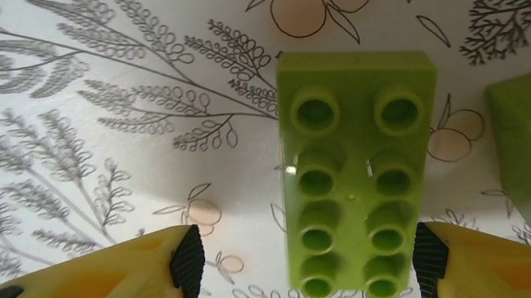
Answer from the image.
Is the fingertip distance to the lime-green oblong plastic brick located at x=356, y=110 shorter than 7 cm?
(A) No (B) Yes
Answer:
B
